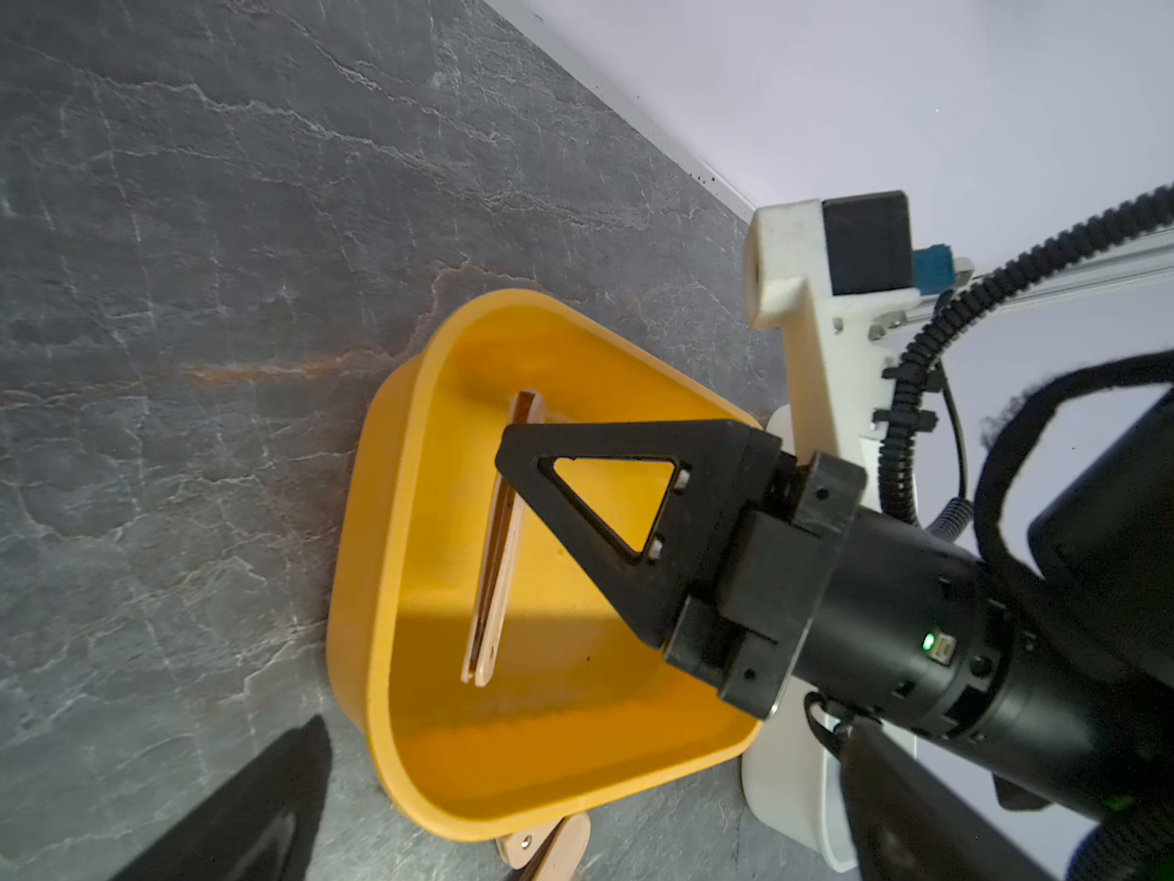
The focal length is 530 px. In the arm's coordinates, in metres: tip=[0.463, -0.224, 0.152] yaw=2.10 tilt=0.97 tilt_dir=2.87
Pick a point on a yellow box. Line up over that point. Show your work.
Yellow box: at (590, 723)
Spot straight below the gripper: (355, 675)
Offset right in the picture ≈ 0.126 m
Offset up in the picture ≈ -0.044 m
Picture right, in the arm's axes = (cos(yaw), sin(yaw)) = (cos(2.10), sin(2.10)) = (-0.505, 0.863)
Picture up, in the arm's axes = (-sin(yaw), cos(yaw)) = (-0.863, -0.505)
Move = offset right × picture right + offset up × picture up = 0.126 × (-0.505, 0.863) + (-0.044) × (-0.863, -0.505) = (-0.026, 0.131) m
Goal = tip + move = (0.463, -0.224) + (-0.026, 0.131) = (0.437, -0.093) m
Distance to move = √((-0.026)² + 0.131²) = 0.134 m
Lined up to begin with (within 0.02 m)? 0.134 ≥ 0.02, so no
